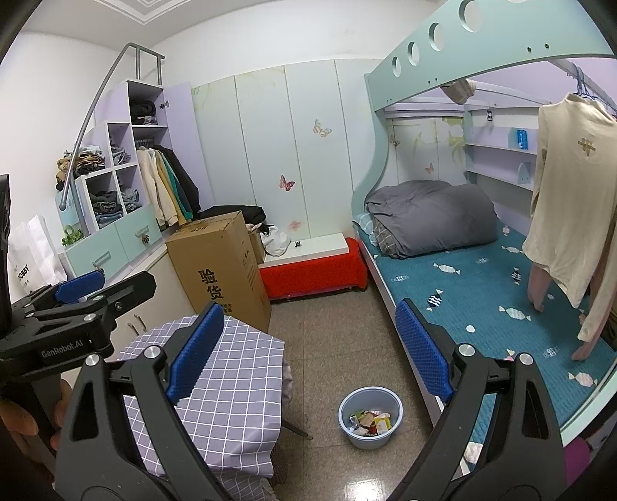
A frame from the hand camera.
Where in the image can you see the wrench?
I can't find the wrench in this picture.
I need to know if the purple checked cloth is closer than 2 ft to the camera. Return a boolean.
true
